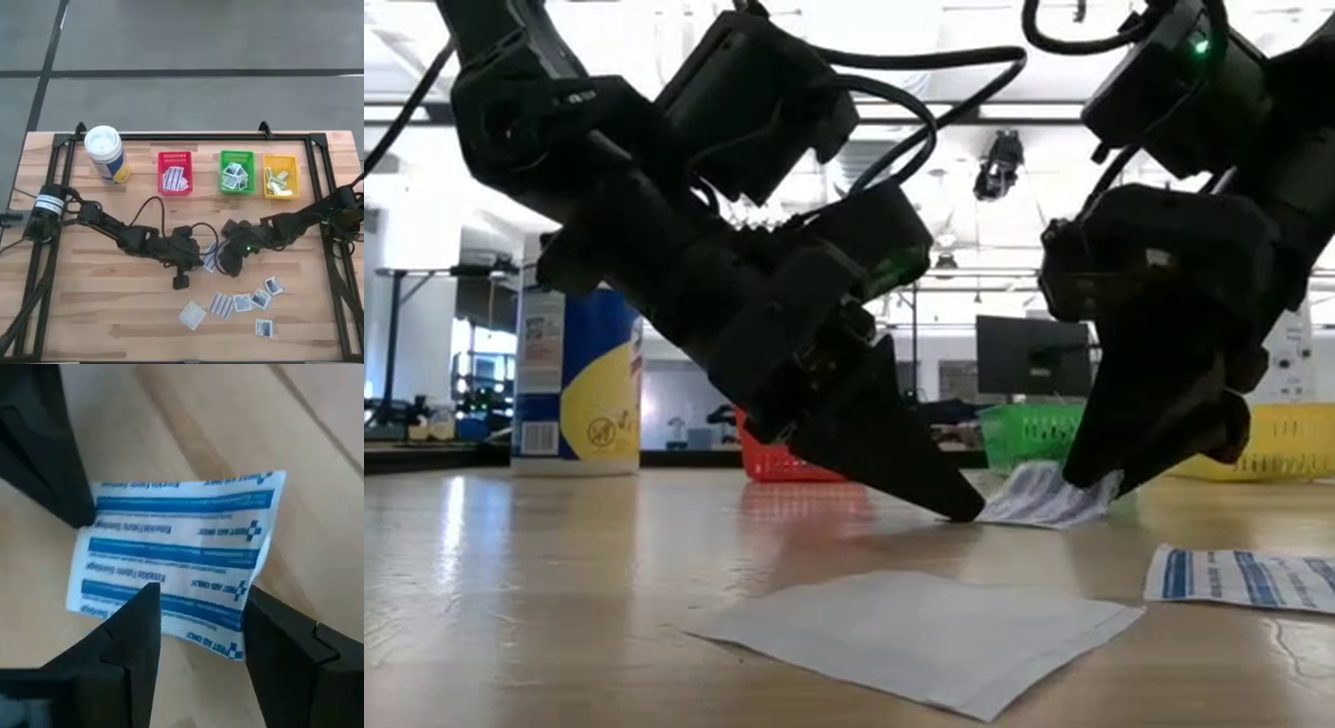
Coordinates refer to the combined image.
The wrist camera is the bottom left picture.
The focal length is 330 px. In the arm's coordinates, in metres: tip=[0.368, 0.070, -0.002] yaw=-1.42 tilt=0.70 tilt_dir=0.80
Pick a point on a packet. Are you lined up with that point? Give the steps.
Packet: pixel (175, 561)
Going straight down, the gripper lands at: (211, 601)
Error right in the image: about -0.013 m
Error up in the image: about 0.014 m
Image right, in the arm's axes = (cos(yaw), sin(yaw)) = (cos(-1.42), sin(-1.42)) = (0.150, -0.989)
Image up, in the arm's axes = (-sin(yaw), cos(yaw)) = (0.989, 0.150)
Move = error right * image right + error up * image up = -0.013 * (0.150, -0.989) + 0.014 * (0.989, 0.150) = (0.012, 0.015) m
New position = tip + move = (0.368, 0.070) + (0.012, 0.015) = (0.380, 0.085) m
Length of the move = sqrt(0.012^2 + 0.015^2) = 0.019 m
Lined up (within 0.02 m)? 0.019 < 0.02, so yes
